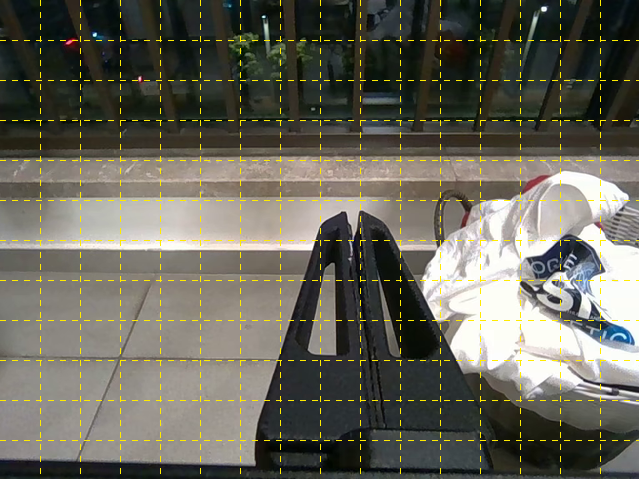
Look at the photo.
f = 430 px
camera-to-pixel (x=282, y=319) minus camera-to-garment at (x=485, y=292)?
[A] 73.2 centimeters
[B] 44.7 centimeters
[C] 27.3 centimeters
B
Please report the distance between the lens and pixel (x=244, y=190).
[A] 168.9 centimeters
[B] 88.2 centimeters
B
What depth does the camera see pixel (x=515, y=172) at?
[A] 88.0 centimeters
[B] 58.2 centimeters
A
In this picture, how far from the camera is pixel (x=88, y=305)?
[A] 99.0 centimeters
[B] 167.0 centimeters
A
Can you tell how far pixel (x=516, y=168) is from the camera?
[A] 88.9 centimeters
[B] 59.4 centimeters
A
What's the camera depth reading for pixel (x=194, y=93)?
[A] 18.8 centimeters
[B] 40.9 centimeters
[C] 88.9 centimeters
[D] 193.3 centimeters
C
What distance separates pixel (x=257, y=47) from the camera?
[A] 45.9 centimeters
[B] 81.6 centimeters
B
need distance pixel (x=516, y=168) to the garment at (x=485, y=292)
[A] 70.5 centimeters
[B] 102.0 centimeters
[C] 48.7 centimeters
C
